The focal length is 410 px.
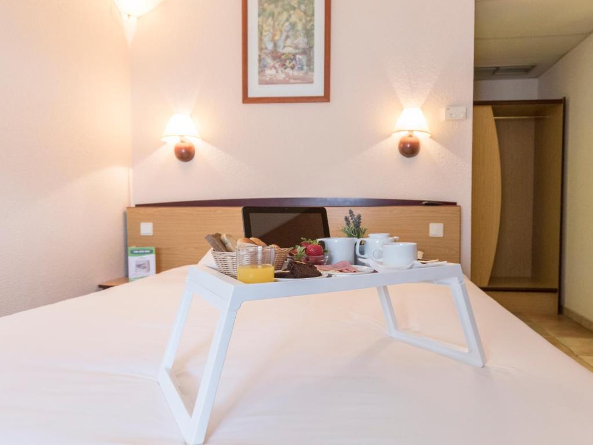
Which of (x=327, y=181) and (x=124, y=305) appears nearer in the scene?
(x=124, y=305)

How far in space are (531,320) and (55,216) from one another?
328cm

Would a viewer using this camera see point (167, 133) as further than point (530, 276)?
No

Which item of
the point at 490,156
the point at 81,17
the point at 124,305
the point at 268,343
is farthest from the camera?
the point at 490,156

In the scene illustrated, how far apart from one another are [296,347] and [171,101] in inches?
90.7

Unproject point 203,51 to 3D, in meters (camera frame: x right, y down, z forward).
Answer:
(-0.64, -1.17, 2.82)

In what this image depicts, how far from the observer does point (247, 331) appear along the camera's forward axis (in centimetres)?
124

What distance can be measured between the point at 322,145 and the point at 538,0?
163 centimetres

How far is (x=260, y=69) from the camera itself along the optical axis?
9.09 feet

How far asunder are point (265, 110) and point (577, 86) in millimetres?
2472

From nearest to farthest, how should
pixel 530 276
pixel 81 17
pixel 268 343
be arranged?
pixel 268 343, pixel 81 17, pixel 530 276

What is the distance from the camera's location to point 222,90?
2.81 m

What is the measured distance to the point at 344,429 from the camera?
0.69m

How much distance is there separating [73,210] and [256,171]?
1134 mm

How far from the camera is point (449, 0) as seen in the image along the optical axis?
2613 millimetres

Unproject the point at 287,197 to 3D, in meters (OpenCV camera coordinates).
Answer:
(-0.06, -0.17, 2.78)

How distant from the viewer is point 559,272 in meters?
3.41

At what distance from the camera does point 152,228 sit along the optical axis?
277cm

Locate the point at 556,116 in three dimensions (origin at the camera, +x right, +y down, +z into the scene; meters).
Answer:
(2.16, -0.88, 3.43)

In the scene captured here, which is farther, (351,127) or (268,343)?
(351,127)

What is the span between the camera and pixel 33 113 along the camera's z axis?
6.70ft

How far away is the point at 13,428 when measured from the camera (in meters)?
0.67

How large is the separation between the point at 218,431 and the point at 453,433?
386mm
